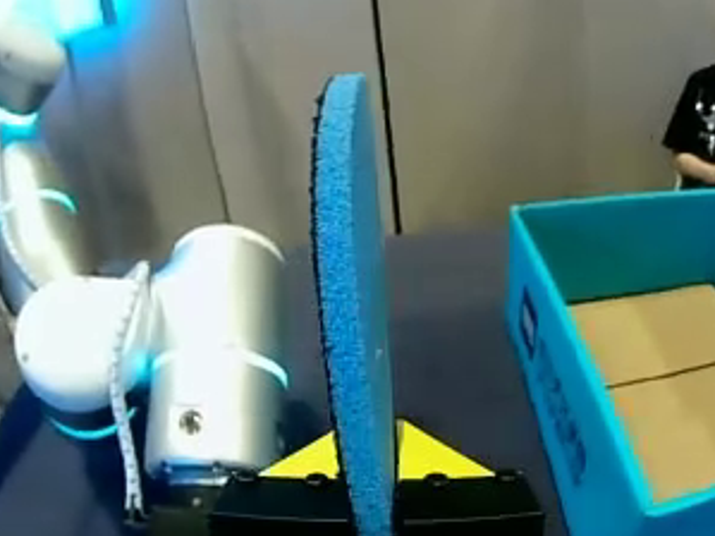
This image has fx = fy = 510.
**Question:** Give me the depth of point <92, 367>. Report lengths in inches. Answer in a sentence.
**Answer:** In camera coordinates, point <92, 367> has a depth of 12.2 inches.

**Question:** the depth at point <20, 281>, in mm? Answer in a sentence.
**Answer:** The camera sees point <20, 281> at a depth of 394 millimeters.

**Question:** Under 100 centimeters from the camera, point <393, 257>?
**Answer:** yes

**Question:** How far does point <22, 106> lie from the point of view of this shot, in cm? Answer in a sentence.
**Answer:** From where the picture was taken, point <22, 106> is about 47.4 centimeters away.

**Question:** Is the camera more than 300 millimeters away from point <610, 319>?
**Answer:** yes

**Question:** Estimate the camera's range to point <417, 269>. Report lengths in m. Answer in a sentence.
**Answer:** Point <417, 269> appears at a camera distance of 0.708 meters.

